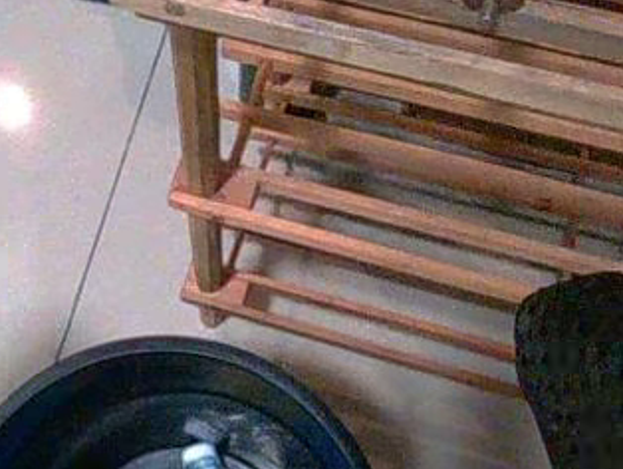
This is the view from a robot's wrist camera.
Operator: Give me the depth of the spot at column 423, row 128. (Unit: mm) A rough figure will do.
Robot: 816 mm
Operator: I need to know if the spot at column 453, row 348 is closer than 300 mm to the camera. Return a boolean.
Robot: false
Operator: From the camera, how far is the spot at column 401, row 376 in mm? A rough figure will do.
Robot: 745 mm
